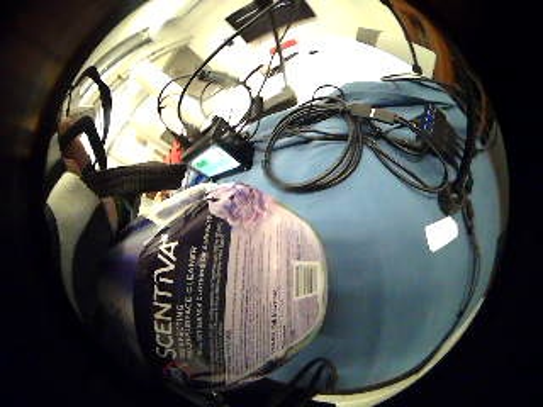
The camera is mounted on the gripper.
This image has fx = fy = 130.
(1) What's the depth to the spot at pixel x=277, y=126? Reply in plain English.
Solution: The camera is 207 mm from the spot at pixel x=277, y=126.
(2) Find the distance between the spot at pixel x=360, y=267 and the camera. Reply in plain English.
Solution: It's 102 mm away.
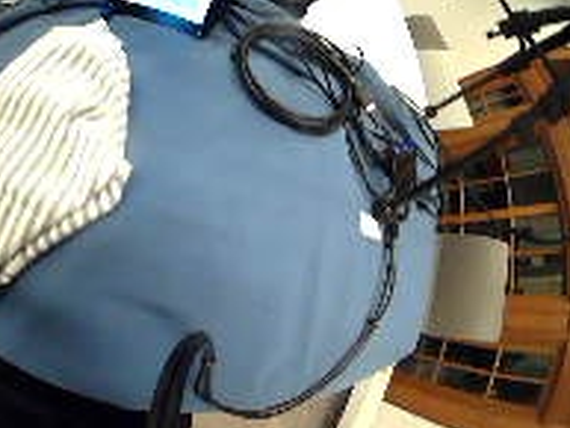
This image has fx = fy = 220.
(3) What's the depth to the spot at pixel x=155, y=278? Reply in plain English.
Solution: The camera is 148 mm from the spot at pixel x=155, y=278.
(4) Find the distance between the spot at pixel x=426, y=143 and the camera. Reply in plain English.
Solution: It's 417 mm away.
